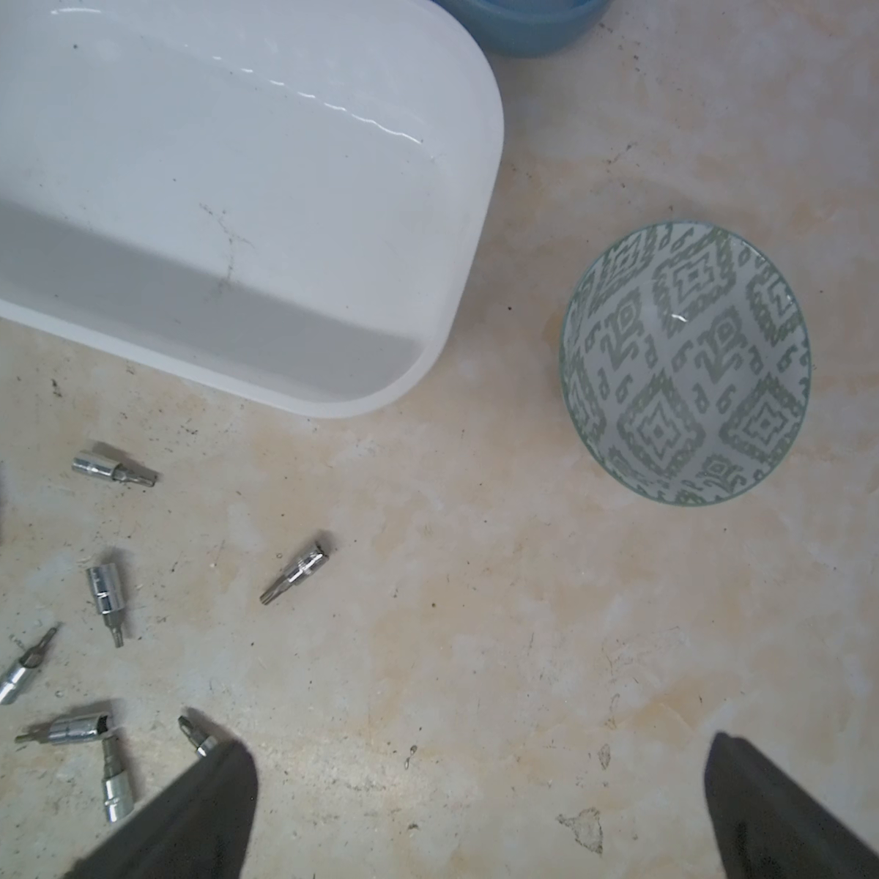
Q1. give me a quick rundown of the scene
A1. A worn, beige, mottled surface is seen from above, with a large white tray at the upper left and a patterned bowl on the right. Several small metal driver bits are scattered at the lower left, and part of a blue round container shows at the top. Two dark gripper fingers poke in at the bottom corners.

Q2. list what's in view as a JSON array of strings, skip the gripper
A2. ["white tray", "grey-green patterned bowl", "blue round container", "metal driver bits"]

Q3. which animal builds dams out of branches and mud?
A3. Beavers build dams out of branches and mud.

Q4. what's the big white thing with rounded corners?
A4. A white tray or basin

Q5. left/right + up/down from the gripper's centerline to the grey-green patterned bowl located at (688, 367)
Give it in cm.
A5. Right: 10.7 centimeters / up: 1.4 centimeters

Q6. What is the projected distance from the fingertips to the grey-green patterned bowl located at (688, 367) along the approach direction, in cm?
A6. 19.5 centimeters

